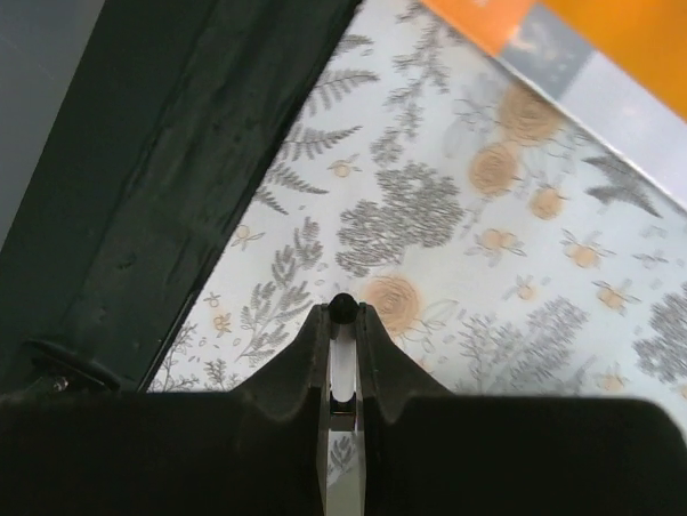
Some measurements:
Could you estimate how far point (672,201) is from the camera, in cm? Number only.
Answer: 26.8
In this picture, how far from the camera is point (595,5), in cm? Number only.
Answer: 22.9
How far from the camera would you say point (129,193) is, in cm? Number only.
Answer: 27.8
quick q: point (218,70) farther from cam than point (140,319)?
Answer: No.
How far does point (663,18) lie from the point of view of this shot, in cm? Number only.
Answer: 23.0
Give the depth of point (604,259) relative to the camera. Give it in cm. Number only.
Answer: 27.8
